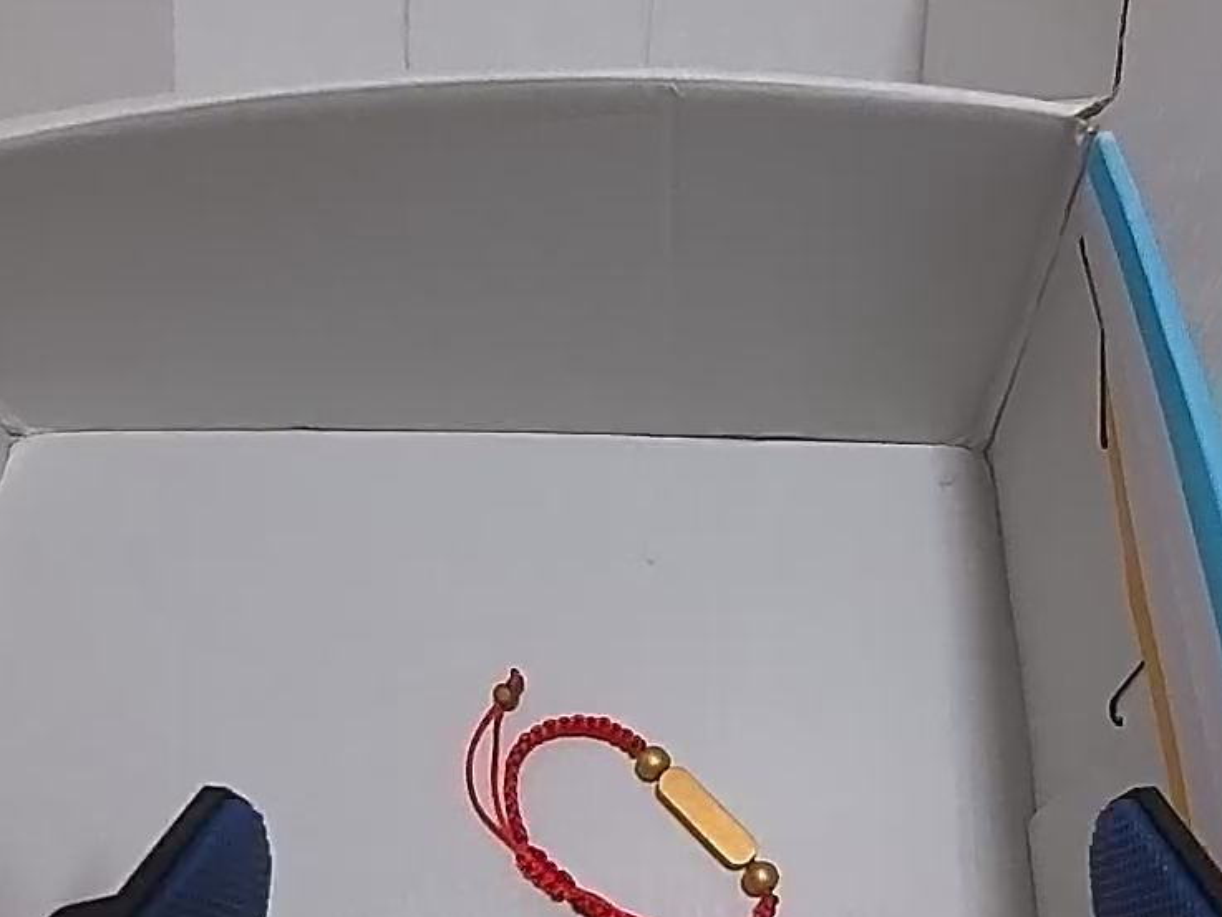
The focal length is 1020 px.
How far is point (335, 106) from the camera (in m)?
0.21
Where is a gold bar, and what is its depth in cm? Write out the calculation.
Location: (677, 790)
Endpoints: (662, 775), (749, 861)
Size in the image = sqrt((749 - 662)^2 + (861 - 775)^2) = 122 px
Physical size: about 2.9 cm
Distance from the camera = focal length * physical size / size in the image = 1020 * 2.9 / 122 = 24.2 cm
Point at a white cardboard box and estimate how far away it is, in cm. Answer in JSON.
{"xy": [640, 281], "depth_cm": 24.9}
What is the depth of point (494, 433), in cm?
30.1
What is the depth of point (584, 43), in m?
0.41
